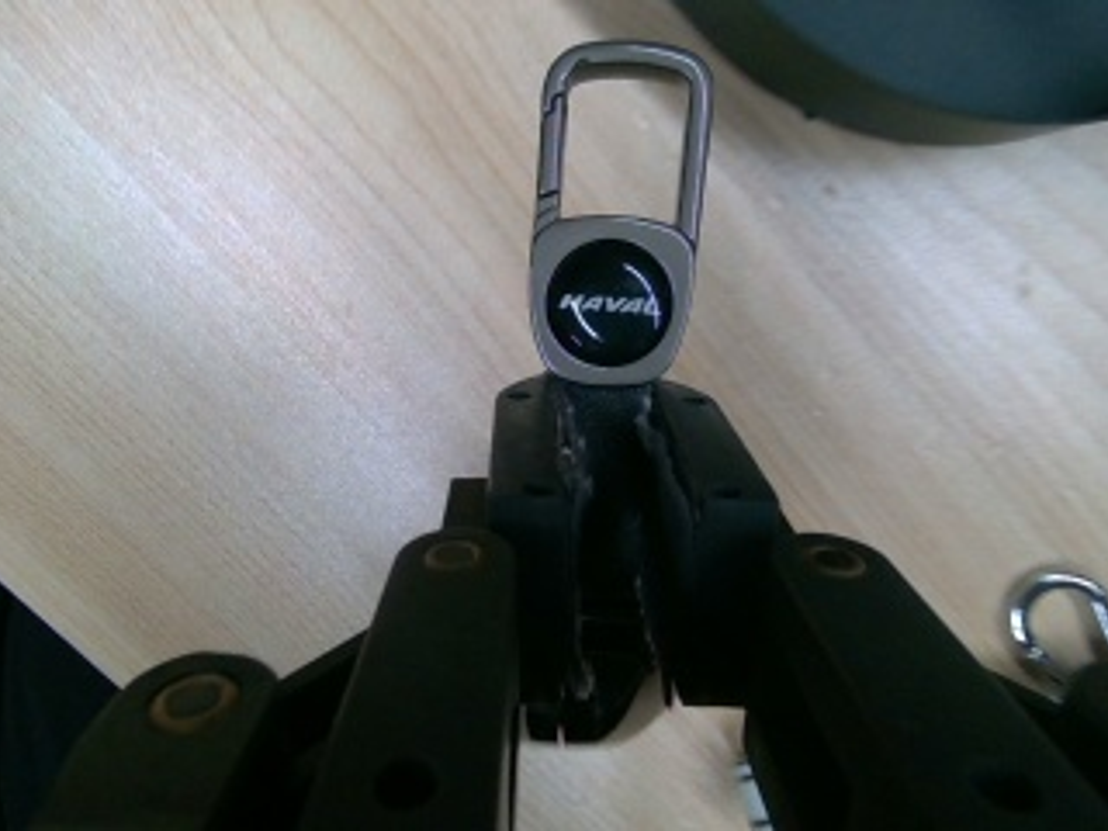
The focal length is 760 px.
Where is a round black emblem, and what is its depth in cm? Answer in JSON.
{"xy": [607, 292], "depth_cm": 8.4}
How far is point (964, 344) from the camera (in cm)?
16.3
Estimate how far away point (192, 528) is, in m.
0.17
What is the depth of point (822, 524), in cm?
17.2
